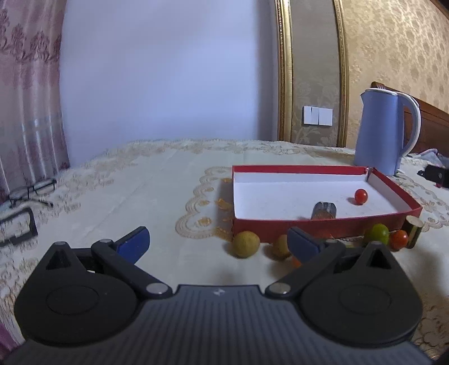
Question: Is the red cherry tomato at column 361, row 195 most distant from the right or left edge of the photo?
Answer: Left.

Question: If the round yellow-brown fruit at column 245, row 242 should be pushed away from the red cherry tomato at column 361, row 195, do the fingers go on its right or left side in the camera image?
Answer: Right.

